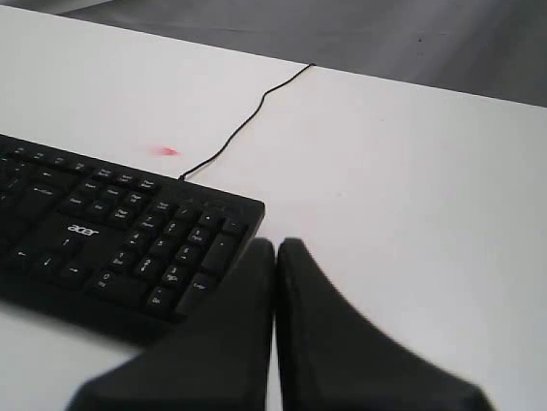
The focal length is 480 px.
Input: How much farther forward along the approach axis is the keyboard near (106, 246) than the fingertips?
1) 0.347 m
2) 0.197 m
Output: 2
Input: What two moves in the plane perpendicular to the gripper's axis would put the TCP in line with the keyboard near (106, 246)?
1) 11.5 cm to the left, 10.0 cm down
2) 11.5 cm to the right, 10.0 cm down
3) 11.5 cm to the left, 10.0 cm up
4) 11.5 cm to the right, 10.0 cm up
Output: 1
